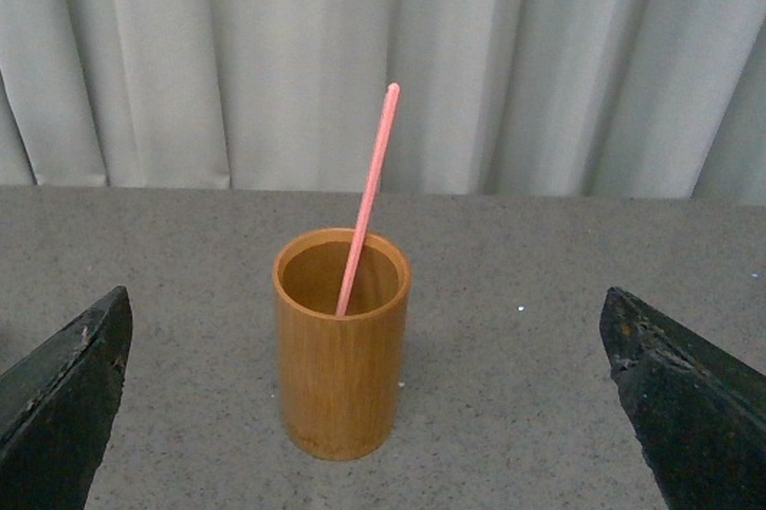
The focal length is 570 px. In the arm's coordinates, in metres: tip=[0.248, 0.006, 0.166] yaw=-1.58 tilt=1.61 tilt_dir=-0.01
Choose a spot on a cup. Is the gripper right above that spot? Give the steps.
Cup: pixel (338, 361)
Where the gripper would land: below the image
Gap right in the image: about 0.004 m
Gap up in the image: about 0.158 m
Image right, in the arm's axes = (cos(yaw), sin(yaw)) = (cos(-1.58), sin(-1.58)) = (-0.009, -1.000)
Image up, in the arm's axes = (-sin(yaw), cos(yaw)) = (1.000, -0.009)
Move = gap right * image right + gap up * image up = 0.004 * (-0.009, -1.000) + 0.158 * (1.000, -0.009) = (0.158, -0.005) m
Goal = tip + move = (0.248, 0.006) + (0.158, -0.005) = (0.406, 0.001) m
Length of the move = sqrt(0.158^2 + (-0.005)^2) = 0.158 m
Lined up (within 0.02 m)? 0.158 >= 0.02, so no
